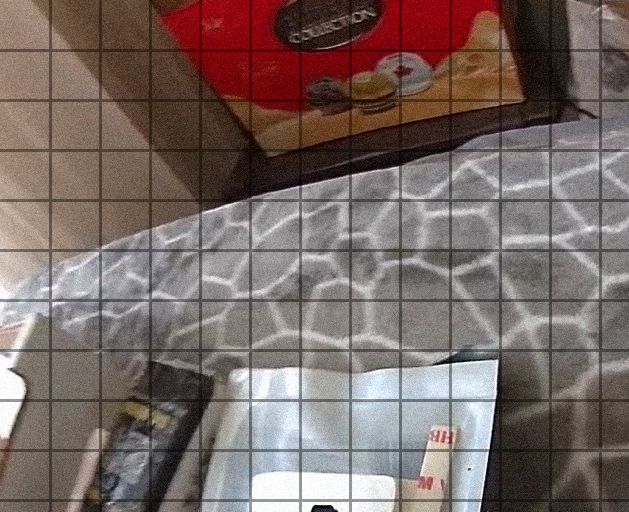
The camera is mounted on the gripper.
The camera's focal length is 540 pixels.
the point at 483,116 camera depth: 21.8 inches
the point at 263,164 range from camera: 27.4 inches
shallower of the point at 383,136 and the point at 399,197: the point at 399,197
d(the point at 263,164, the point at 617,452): 24.3 inches
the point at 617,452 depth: 4.8 inches
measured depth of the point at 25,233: 17.8 inches
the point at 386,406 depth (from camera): 5.8 inches
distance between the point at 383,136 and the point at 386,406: 19.5 inches
